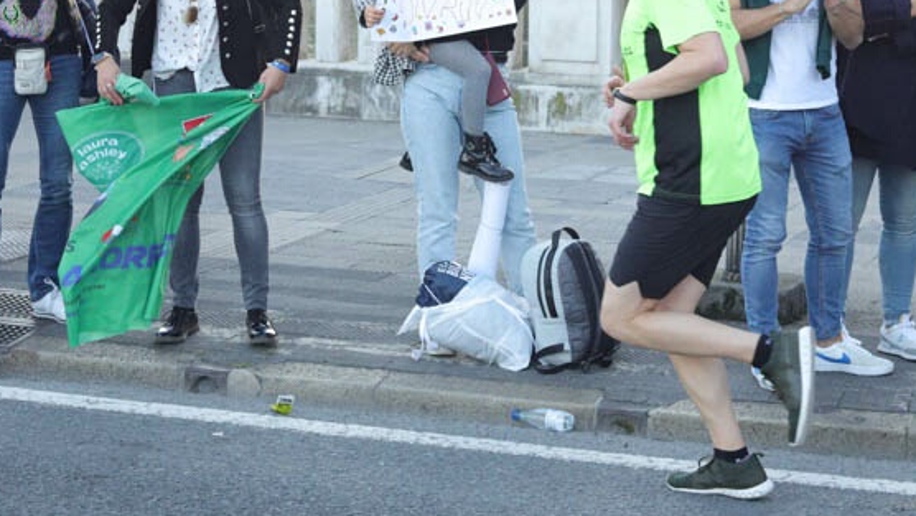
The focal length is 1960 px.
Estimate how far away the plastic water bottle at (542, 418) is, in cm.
646.5
